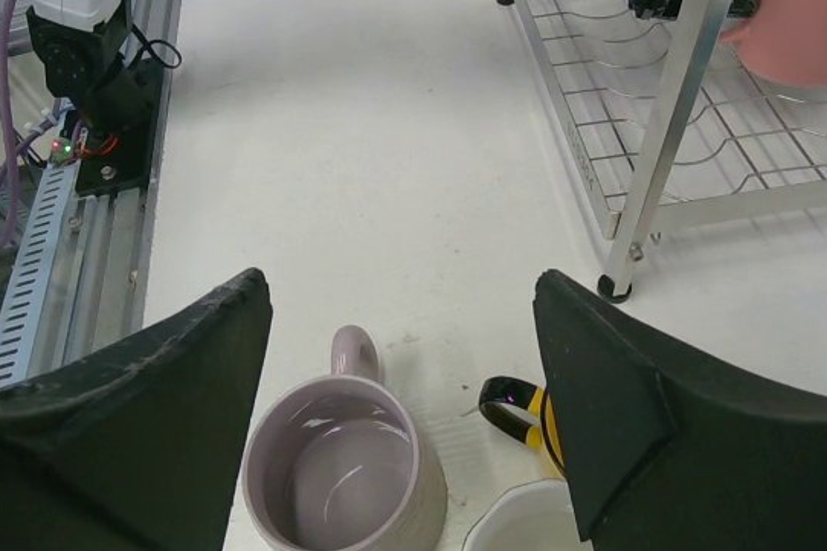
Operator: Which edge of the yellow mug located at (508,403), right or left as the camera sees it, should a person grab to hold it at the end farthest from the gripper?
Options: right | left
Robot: right
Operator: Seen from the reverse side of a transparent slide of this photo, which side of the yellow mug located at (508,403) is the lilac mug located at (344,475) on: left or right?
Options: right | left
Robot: right
